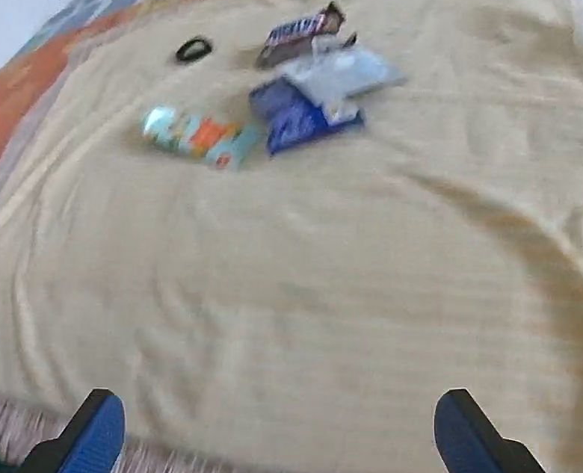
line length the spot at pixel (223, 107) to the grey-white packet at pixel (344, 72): 10 centimetres
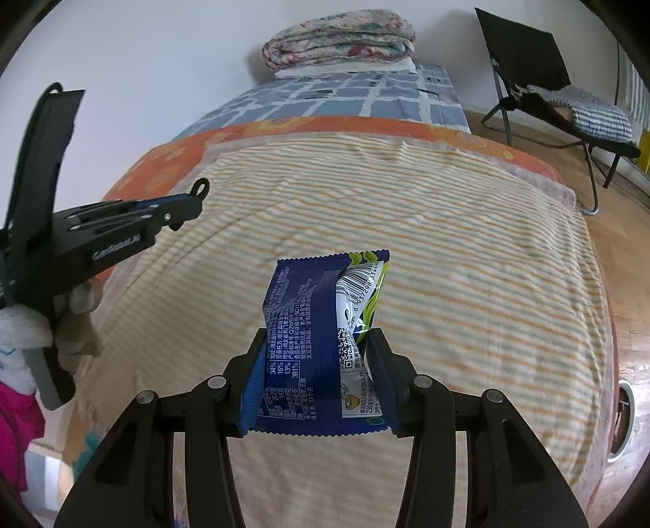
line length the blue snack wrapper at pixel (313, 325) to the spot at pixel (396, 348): 9 centimetres
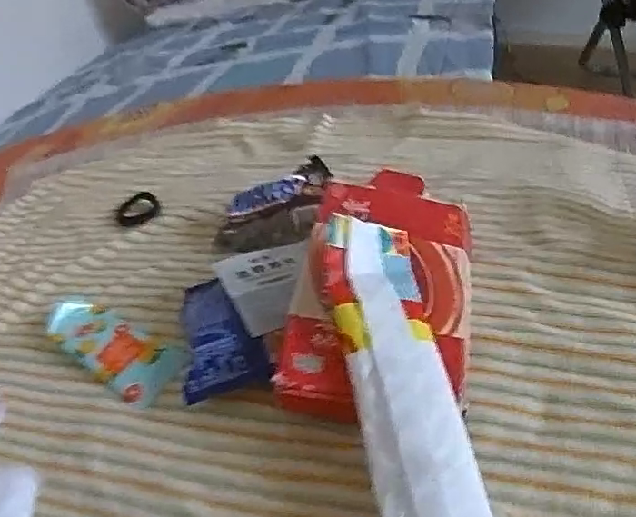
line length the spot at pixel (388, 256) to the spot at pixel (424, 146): 18 centimetres
